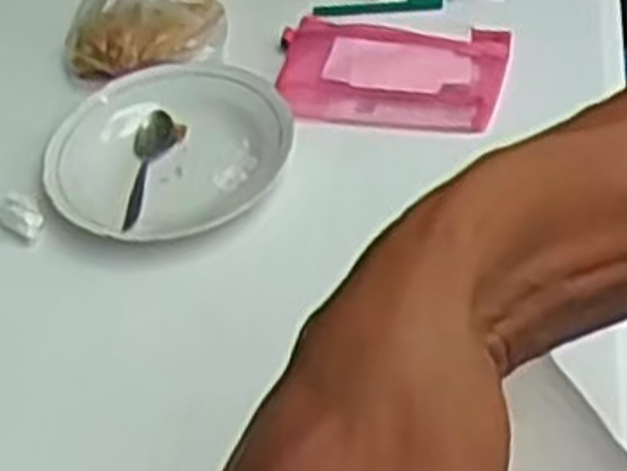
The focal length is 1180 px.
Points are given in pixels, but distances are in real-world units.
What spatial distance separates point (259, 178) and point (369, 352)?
0.813 metres

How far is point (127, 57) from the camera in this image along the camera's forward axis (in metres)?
1.198

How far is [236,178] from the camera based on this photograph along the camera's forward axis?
1.101 meters

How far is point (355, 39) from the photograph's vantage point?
3.886ft

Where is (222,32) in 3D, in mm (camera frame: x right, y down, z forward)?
(-94, -209, 1230)

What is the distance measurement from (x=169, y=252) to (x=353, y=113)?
0.738 ft

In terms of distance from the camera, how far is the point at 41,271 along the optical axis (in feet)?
3.548

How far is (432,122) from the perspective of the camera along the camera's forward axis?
111.5 cm

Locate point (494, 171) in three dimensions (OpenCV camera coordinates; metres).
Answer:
(0.050, -0.018, 0.323)

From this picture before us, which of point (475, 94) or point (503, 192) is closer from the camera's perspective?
point (503, 192)

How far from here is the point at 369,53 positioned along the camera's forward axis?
1.166 m

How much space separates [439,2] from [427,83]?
0.478 feet

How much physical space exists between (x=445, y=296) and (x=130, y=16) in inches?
38.01

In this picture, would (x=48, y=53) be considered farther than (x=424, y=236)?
Yes

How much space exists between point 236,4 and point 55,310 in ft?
1.402

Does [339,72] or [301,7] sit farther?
[301,7]

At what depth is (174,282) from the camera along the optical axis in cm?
107.0

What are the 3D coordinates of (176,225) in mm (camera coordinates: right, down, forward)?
(-121, -9, 1068)

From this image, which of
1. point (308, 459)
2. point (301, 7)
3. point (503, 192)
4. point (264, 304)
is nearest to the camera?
point (308, 459)

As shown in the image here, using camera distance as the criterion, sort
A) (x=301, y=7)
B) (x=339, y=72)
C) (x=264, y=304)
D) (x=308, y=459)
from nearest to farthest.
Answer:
(x=308, y=459) < (x=264, y=304) < (x=339, y=72) < (x=301, y=7)

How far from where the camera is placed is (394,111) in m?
1.128

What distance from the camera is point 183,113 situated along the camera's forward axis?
115.4 centimetres

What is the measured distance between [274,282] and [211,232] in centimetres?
7.1
